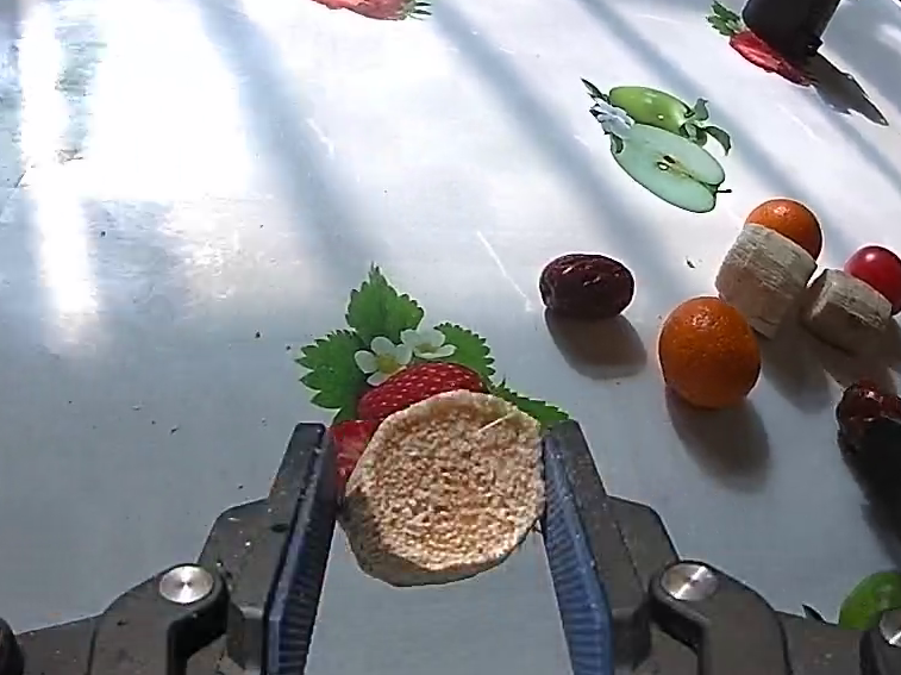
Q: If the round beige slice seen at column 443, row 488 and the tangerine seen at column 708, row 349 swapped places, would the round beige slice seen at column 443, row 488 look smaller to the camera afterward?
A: Yes.
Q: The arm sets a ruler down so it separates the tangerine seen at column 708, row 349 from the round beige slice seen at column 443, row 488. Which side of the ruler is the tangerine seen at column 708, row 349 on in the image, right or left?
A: Right.
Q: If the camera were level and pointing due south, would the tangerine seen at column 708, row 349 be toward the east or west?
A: West.
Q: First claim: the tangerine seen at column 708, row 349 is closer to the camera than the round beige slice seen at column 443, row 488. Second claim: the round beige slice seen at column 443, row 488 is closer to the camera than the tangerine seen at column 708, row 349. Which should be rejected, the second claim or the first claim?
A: The first claim.
